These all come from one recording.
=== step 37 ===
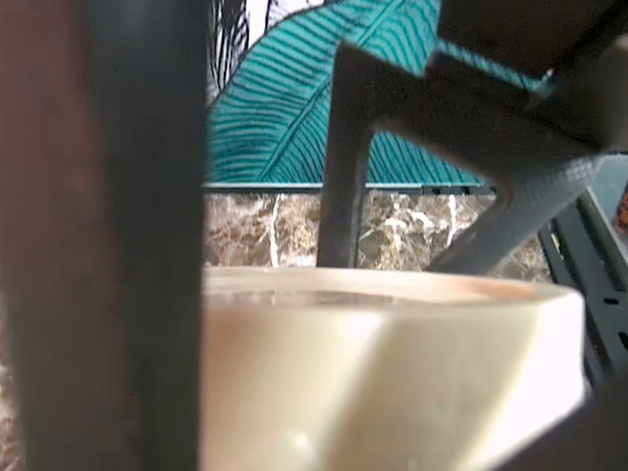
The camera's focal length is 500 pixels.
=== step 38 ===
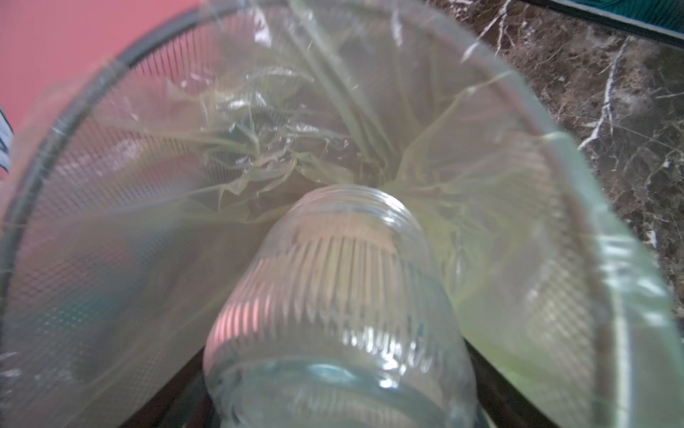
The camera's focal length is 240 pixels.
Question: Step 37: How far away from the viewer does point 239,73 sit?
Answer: approx. 0.521 m

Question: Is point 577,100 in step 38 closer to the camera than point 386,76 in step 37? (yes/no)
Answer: no

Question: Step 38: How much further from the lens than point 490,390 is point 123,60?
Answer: approx. 0.061 m

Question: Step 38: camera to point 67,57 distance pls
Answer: approx. 0.253 m

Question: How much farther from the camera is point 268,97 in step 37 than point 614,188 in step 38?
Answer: 0.213 m

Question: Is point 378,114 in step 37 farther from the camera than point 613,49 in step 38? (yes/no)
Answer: no

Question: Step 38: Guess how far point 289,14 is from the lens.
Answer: approx. 0.113 m

